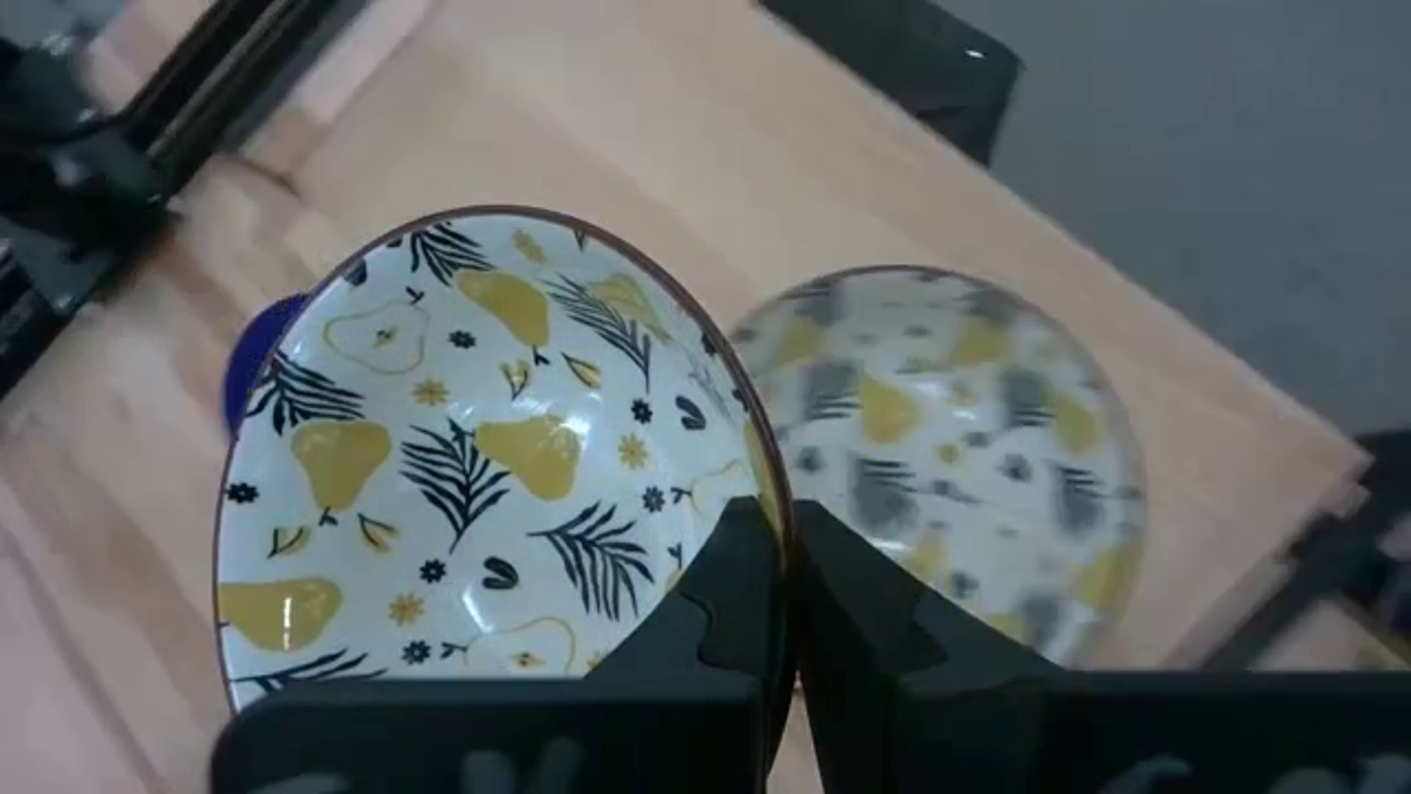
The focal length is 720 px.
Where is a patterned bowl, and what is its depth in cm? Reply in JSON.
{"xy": [949, 417], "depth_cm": 21.0}
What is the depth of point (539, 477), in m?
0.148
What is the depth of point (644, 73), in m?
0.306
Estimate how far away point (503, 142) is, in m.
0.317
